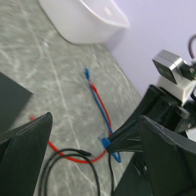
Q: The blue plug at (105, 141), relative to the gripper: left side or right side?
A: right
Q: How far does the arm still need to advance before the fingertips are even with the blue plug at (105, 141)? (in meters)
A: 0.028 m
